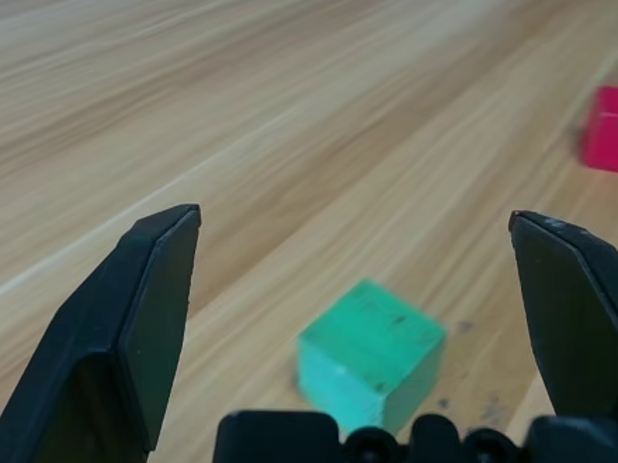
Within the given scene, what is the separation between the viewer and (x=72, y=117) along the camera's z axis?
41.4 centimetres

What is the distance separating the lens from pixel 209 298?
0.918 ft

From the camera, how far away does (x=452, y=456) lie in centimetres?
6.2

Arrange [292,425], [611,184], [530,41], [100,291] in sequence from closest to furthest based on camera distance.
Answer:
[292,425] < [100,291] < [611,184] < [530,41]

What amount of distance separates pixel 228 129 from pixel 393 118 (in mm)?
122

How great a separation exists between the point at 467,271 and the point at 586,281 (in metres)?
0.21

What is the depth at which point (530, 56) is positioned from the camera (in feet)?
1.61

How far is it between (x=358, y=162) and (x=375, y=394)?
0.666ft

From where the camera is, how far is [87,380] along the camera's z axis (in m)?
0.08

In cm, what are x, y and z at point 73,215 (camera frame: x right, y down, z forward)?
(-13.8, -1.0, 32.8)

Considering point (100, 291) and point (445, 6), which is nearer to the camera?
point (100, 291)

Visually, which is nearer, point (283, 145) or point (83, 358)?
point (83, 358)

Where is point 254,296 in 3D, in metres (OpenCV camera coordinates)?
(-0.027, 0.032, 0.281)

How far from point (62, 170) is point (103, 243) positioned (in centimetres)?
8.4

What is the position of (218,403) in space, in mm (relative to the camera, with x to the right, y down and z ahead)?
(-38, 72, 237)

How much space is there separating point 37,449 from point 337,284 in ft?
0.74

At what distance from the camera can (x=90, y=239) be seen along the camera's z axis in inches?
12.30

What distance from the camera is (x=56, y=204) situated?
33.6 cm

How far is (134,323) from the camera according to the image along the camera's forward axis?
0.268 ft

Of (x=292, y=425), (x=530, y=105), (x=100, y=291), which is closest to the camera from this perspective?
(x=292, y=425)

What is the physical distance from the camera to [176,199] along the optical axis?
33.9 centimetres

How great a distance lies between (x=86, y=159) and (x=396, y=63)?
269 millimetres

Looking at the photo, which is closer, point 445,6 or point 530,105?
point 530,105
